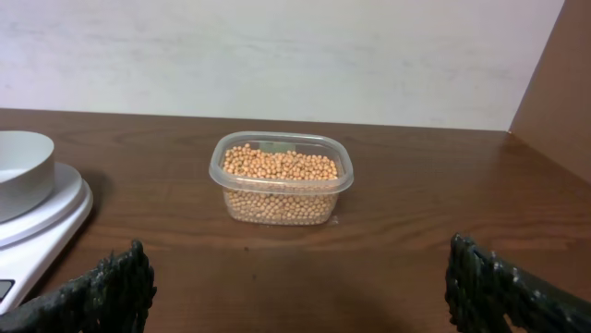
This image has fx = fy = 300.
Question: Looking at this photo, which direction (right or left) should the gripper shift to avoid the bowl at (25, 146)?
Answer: right

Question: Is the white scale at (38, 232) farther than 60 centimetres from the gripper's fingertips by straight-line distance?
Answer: no

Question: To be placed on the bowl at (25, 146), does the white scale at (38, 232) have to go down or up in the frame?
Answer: up

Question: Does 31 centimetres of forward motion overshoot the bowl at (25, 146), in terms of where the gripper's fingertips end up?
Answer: yes

